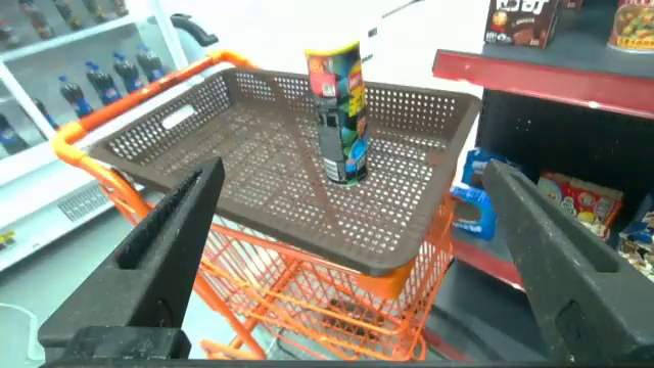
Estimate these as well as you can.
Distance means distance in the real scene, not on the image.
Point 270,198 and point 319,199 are 7 centimetres apart.
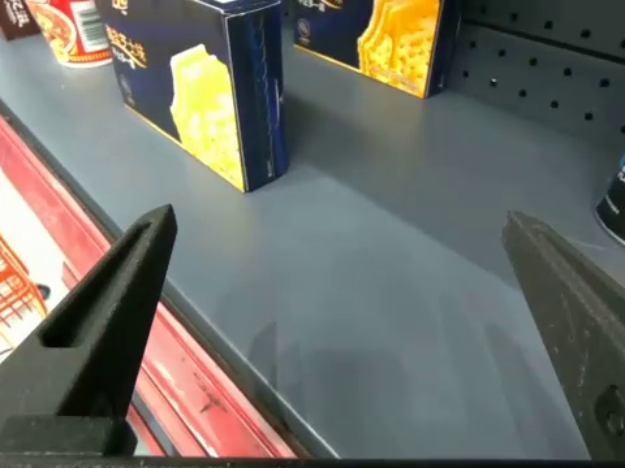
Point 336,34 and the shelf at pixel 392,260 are 24 centimetres apart.
